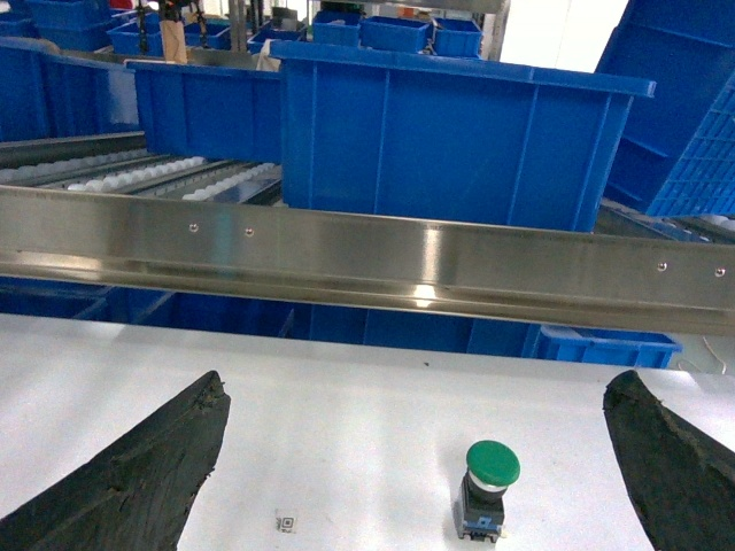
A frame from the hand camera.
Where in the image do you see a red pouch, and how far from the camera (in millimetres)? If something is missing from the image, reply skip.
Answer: skip
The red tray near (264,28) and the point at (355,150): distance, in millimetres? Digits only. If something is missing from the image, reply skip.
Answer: skip
